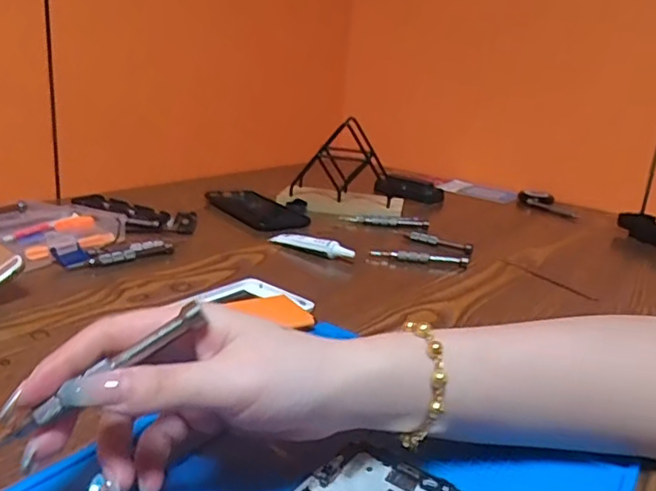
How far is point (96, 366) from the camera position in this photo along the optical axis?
0.229 m

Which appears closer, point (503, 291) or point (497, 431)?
point (497, 431)

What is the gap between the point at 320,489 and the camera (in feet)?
0.900

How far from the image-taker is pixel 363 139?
796 millimetres

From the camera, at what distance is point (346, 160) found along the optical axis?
80.2 cm

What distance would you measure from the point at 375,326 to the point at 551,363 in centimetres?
18.6

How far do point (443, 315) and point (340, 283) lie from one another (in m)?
0.112

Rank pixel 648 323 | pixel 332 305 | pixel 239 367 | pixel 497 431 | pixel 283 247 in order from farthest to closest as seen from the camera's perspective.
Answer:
1. pixel 283 247
2. pixel 332 305
3. pixel 648 323
4. pixel 497 431
5. pixel 239 367

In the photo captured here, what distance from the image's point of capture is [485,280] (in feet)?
1.909

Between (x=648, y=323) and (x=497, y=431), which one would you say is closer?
(x=497, y=431)

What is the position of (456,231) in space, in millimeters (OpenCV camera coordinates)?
(191, -20, 864)

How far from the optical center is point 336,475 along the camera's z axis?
0.937ft

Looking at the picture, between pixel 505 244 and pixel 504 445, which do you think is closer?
pixel 504 445

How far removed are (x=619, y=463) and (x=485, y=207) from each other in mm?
661

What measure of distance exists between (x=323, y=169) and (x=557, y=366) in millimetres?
551

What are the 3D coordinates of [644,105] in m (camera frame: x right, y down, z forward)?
(0.430, -0.191, 0.790)

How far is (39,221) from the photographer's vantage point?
61.0 cm

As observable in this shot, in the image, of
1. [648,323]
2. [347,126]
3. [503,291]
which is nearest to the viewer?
[648,323]

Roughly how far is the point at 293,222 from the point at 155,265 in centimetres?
20.9

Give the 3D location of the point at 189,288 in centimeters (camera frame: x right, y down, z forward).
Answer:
(-12.1, 3.7, 50.8)

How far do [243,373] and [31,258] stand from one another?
14.88 inches

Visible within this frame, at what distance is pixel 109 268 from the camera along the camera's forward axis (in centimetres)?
53.6

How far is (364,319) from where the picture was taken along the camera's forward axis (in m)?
0.483
